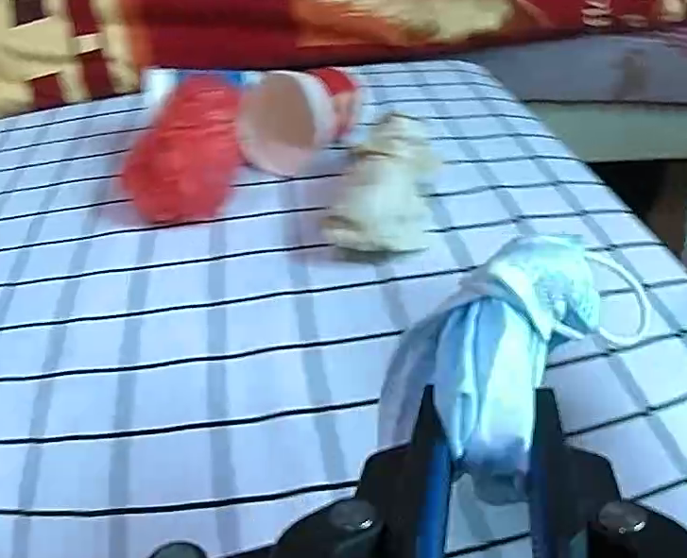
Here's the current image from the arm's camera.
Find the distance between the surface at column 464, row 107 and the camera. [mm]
Approximately 482 millimetres.

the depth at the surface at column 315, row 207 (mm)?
Approximately 366 millimetres.

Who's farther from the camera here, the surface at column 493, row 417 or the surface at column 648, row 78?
The surface at column 648, row 78.

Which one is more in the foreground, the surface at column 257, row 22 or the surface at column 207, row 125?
The surface at column 207, row 125.

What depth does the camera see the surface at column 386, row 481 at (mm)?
Approximately 89 millimetres.

